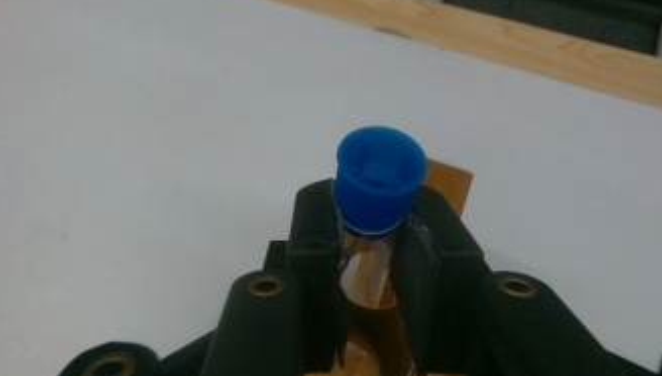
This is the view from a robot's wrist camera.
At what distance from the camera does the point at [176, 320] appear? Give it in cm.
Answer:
19.5 centimetres
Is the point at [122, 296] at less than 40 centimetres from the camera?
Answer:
Yes
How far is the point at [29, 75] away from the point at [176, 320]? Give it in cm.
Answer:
21.9 centimetres
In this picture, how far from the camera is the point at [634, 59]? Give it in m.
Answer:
0.357 metres
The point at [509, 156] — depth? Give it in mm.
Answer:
262 millimetres
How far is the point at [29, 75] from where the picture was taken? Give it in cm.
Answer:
29.6 centimetres
